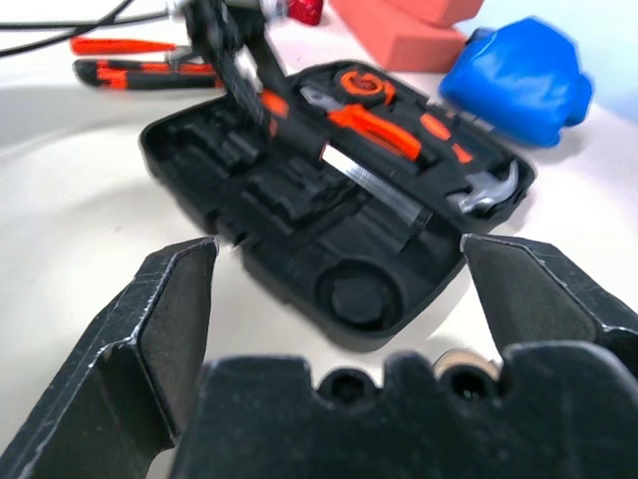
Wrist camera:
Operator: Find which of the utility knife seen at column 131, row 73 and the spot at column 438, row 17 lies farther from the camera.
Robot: spot at column 438, row 17
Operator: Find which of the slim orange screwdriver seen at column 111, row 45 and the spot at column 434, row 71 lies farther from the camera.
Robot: spot at column 434, row 71
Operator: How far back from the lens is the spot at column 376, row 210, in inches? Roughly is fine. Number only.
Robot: 12
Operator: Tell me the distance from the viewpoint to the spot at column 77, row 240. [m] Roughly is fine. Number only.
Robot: 0.25
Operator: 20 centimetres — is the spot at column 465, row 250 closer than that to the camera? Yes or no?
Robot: Yes
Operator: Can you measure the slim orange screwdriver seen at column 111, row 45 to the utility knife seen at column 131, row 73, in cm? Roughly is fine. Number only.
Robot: 7
